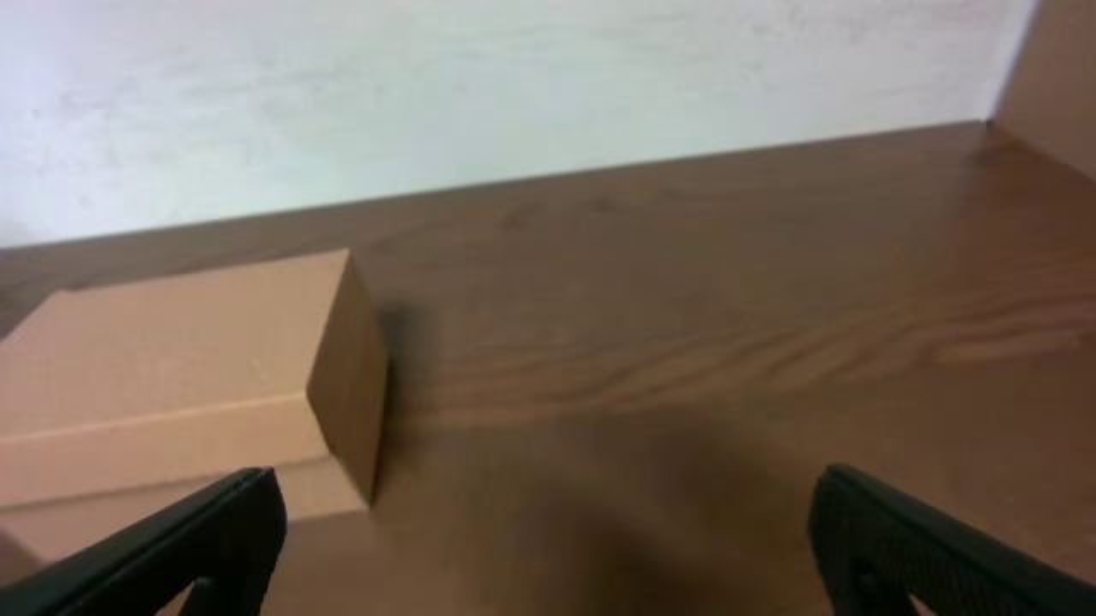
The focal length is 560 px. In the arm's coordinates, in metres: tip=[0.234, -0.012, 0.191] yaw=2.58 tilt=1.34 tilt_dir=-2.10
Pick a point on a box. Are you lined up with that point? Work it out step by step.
Box: pixel (189, 377)
Going straight down, the gripper lands: below the picture
Gap right in the picture ≈ -0.192 m
Gap up in the picture ≈ 0.142 m
Picture right, in the arm's axes = (cos(yaw), sin(yaw)) = (cos(2.58), sin(2.58)) = (-0.846, 0.533)
Picture up, in the arm's axes = (-sin(yaw), cos(yaw)) = (-0.533, -0.846)
Move = gap right × picture right + gap up × picture up = -0.192 × (-0.846, 0.533) + 0.142 × (-0.533, -0.846) = (0.087, -0.222) m
New position = tip + move = (0.234, -0.012) + (0.087, -0.222) = (0.321, -0.234) m
Distance to move = √(0.087² + (-0.222)²) = 0.238 m
Lined up (within 0.02 m)? 0.238 ≥ 0.02, so no
